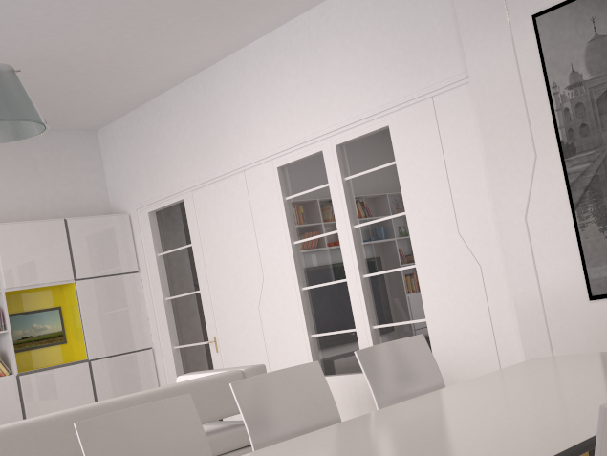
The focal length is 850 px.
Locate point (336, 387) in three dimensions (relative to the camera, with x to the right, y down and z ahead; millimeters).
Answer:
(280, 1331, 7030)

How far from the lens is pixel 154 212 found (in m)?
9.06

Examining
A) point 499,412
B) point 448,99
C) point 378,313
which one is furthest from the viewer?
point 378,313

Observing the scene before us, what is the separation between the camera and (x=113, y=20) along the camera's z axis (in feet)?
21.0

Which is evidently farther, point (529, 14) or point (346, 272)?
point (346, 272)

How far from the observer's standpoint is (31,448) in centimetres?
432

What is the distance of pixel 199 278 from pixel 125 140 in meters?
1.89

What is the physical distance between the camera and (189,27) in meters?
6.84

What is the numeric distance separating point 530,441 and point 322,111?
4958 mm

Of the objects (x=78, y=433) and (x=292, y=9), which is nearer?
(x=78, y=433)

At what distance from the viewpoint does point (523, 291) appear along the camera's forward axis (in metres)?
5.38

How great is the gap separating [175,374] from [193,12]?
396cm

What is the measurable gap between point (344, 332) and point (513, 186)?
2189mm

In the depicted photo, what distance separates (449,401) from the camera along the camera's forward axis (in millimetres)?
3131

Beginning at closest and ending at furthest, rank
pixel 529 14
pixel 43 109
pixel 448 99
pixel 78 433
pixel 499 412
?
pixel 499 412
pixel 78 433
pixel 529 14
pixel 448 99
pixel 43 109

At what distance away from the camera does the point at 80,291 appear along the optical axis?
8766 millimetres

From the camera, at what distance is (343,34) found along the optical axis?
664 centimetres

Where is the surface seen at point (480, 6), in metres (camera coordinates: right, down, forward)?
(1.14, -1.43, 5.46)

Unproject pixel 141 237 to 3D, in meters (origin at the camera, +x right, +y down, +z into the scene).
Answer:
(-1.71, 0.10, 9.11)

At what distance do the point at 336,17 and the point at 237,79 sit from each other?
1.35m

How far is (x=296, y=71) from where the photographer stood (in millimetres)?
7084

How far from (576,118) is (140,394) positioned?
9.83 feet

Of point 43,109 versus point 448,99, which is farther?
point 43,109
